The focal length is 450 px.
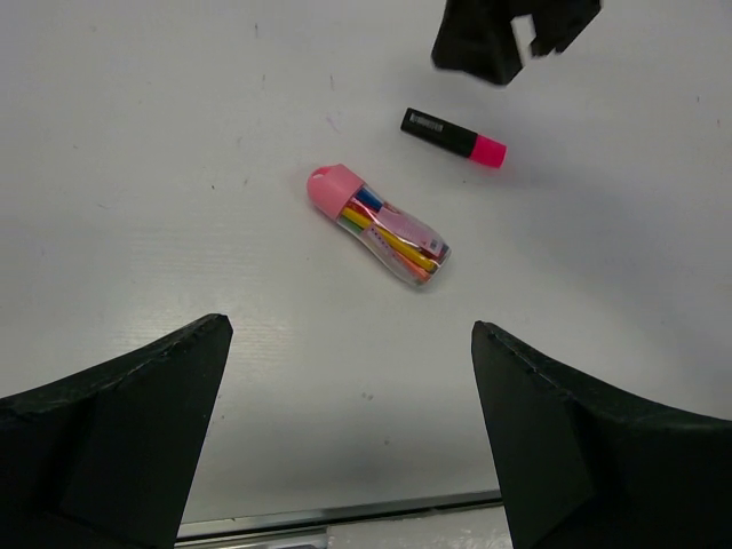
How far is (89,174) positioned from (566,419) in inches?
15.84

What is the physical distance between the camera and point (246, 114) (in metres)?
0.404

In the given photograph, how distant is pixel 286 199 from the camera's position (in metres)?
0.394

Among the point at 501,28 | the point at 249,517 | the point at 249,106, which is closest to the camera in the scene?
the point at 501,28

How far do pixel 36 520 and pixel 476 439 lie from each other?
14.16 inches

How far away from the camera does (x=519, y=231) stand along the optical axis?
1.426 feet

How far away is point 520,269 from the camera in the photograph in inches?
16.78

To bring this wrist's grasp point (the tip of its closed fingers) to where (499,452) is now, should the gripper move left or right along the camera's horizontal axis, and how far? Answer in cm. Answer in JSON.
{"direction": "right", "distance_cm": 4.2}

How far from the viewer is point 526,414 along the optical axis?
10.0 cm

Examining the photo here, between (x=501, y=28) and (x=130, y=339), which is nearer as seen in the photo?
(x=501, y=28)

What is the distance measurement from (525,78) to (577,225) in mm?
169

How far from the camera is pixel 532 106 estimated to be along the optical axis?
0.471 metres

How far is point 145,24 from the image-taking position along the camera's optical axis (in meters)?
0.403

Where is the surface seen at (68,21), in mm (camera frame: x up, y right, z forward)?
(226, -261, 389)

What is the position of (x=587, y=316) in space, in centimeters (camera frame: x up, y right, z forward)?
(-3.6, 21.3, 43.0)

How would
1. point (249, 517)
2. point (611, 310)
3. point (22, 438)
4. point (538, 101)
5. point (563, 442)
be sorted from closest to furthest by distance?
point (22, 438), point (563, 442), point (249, 517), point (611, 310), point (538, 101)

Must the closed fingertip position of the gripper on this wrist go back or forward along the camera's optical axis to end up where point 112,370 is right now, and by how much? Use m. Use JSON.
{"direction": "back", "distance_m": 0.054}

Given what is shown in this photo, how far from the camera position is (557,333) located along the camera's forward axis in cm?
41.9

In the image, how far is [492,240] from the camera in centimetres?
42.6

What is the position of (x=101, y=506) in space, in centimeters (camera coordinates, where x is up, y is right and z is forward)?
(-4.1, -4.8, 8.0)

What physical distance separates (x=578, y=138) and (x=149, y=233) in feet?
1.417

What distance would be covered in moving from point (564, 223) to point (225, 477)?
0.383 m

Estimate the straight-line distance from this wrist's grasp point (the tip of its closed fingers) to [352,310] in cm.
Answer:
23.5

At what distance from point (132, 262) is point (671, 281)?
0.513 m

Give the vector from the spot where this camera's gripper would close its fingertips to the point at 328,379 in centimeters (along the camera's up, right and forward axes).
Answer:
(-6.5, -2.4, 21.8)

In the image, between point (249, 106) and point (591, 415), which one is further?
point (249, 106)

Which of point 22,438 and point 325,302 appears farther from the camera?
point 325,302
